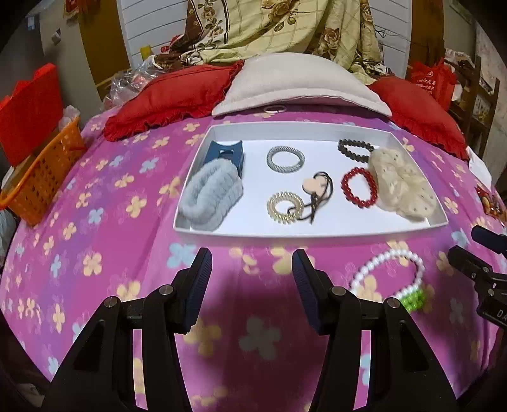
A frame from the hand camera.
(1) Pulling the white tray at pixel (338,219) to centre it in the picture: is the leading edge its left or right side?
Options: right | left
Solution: left
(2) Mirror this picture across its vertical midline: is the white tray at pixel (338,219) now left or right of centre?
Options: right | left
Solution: left
